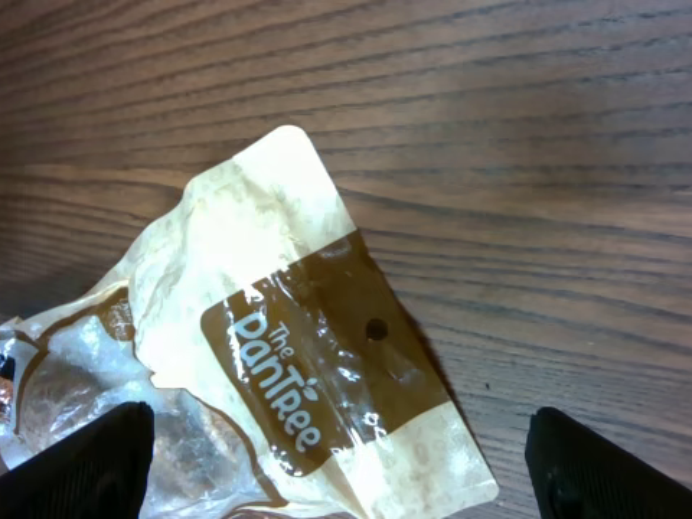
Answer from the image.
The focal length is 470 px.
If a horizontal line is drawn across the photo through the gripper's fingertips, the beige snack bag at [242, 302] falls above it.
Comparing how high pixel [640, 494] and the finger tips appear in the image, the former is lower.
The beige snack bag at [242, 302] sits 8 centimeters from the gripper's fingertips.
